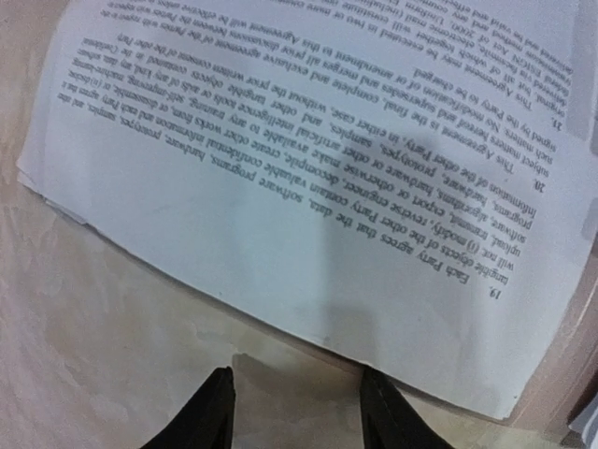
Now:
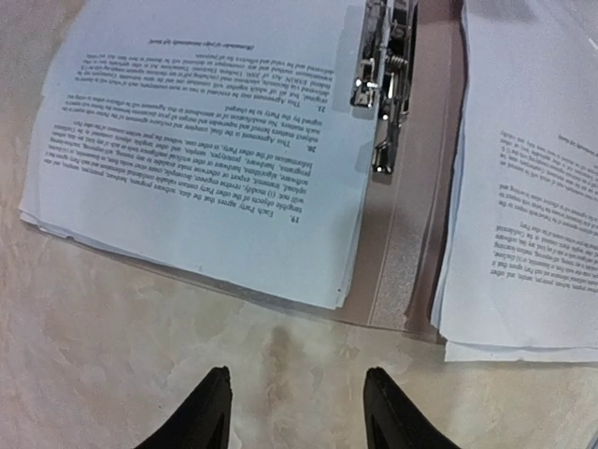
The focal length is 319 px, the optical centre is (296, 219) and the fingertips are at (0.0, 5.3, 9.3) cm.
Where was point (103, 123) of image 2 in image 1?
[171, 46]
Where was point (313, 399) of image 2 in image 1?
out of view
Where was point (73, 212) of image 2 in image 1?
[98, 194]
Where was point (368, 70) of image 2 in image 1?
out of view
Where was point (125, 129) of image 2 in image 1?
[213, 62]
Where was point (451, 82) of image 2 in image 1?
out of view
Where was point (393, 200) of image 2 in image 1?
out of view
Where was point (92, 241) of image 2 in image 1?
[121, 244]
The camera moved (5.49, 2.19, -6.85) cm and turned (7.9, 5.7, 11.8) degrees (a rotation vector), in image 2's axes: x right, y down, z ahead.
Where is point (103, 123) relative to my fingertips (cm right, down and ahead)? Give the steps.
Same point in image 1: (171, 46)
Lens distortion: too large to triangulate
Depth: about 16.3 cm
Right of the camera: about -11.7 cm
Down from the camera: about -5.8 cm
Offset = (right, down, depth) - fingertips = (-11.7, -5.8, 16.3) - (0.0, 5.3, 9.3) = (-11.7, -11.1, 7.0) cm
Is that point where the fingertips would close? no
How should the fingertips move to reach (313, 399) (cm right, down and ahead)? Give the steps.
Same point in image 1: out of view, so can't triangulate
Depth: about 15.1 cm
Right of the camera: about 0.9 cm
Down from the camera: about 9.6 cm
Offset = (right, down, depth) - fingertips = (0.9, 9.6, 15.1) - (0.0, 5.3, 9.3) = (0.9, 4.3, 5.8) cm
Is that point where the fingertips would close? no
